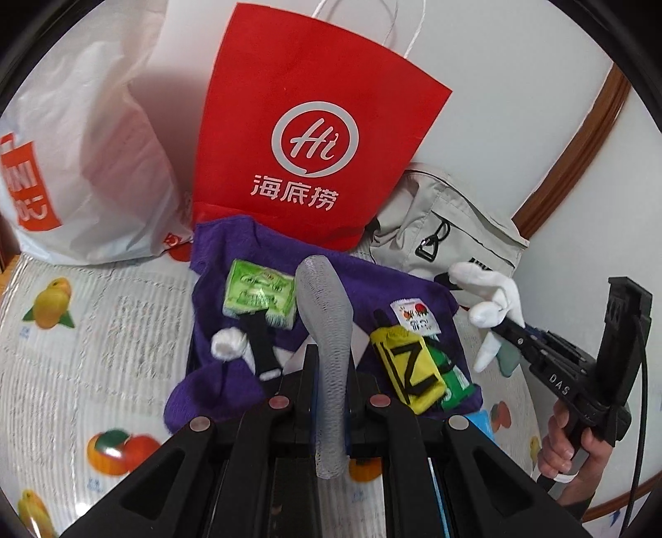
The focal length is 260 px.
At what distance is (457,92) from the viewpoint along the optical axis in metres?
0.274

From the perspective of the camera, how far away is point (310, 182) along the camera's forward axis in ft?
0.839

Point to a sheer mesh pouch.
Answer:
(327, 331)

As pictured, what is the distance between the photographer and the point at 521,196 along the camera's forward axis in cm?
48.4

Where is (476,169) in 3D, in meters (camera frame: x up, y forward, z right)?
(0.237, 0.408, 0.300)

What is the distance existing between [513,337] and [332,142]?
9.82 inches

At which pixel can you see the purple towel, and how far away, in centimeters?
[232, 385], 20.1 centimeters

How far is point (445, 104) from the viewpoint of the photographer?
294mm

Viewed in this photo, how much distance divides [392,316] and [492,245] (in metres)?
0.226

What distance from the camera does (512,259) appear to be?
400 mm

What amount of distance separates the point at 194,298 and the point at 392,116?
0.825ft

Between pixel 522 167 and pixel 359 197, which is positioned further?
pixel 522 167

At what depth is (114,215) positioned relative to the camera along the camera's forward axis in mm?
161

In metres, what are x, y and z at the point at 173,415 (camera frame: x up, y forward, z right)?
(-0.093, 0.143, -0.111)

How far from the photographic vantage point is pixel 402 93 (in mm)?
185

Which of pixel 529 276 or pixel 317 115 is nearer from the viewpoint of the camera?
pixel 317 115

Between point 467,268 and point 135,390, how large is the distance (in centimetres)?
33.4

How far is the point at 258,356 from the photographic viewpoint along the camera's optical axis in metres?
0.215

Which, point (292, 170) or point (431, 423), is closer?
point (431, 423)
